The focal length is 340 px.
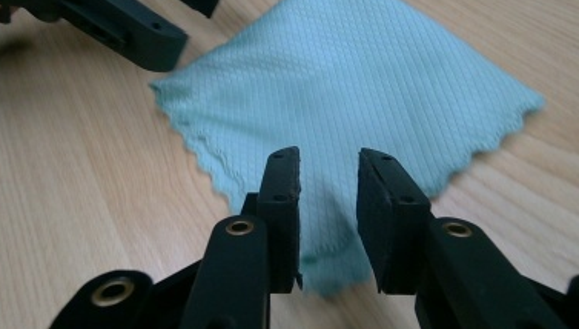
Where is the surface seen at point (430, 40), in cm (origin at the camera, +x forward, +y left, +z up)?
(16.2, -7.0, 6.1)

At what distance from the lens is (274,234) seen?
7.4 cm

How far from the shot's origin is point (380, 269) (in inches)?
3.03

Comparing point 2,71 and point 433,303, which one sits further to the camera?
point 2,71

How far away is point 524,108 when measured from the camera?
0.135m

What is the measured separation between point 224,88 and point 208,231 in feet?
0.242

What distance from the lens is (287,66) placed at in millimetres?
166

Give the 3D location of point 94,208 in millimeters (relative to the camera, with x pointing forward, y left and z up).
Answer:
(144, 82, -19)

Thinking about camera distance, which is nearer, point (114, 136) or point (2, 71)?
point (114, 136)

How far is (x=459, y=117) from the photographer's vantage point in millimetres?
137

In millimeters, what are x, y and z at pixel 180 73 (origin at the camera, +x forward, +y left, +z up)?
(169, 54, 46)

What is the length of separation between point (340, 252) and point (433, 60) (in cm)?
10.3

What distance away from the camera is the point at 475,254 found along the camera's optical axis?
5.9 centimetres

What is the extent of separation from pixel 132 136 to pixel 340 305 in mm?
121

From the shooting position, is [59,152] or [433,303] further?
[59,152]

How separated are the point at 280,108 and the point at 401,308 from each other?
0.097 meters

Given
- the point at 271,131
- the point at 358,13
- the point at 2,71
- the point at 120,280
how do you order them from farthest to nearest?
1. the point at 2,71
2. the point at 358,13
3. the point at 271,131
4. the point at 120,280

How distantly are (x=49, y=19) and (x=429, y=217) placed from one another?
144mm

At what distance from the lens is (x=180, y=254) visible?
127mm

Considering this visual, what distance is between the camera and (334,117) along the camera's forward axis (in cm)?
14.9

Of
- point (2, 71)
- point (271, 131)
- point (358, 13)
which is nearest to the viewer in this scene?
point (271, 131)

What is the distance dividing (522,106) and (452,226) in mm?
100

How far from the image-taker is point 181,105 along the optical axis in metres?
0.164
